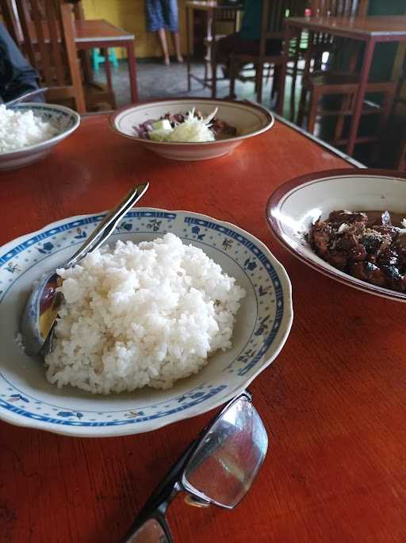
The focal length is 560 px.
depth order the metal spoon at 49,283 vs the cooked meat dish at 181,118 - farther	cooked meat dish
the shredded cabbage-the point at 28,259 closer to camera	point at 28,259
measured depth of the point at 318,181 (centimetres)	57.8
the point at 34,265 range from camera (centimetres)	47.7
